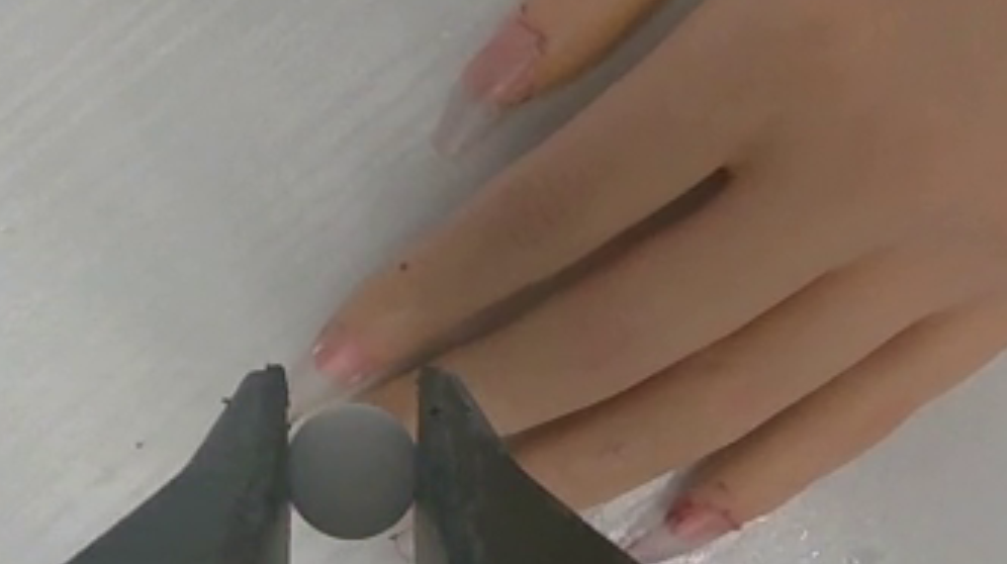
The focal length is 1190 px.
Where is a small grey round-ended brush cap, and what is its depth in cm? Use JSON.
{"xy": [353, 453], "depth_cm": 13.2}
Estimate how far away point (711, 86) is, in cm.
15.9
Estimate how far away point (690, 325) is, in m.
0.168
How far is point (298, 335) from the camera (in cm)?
19.6
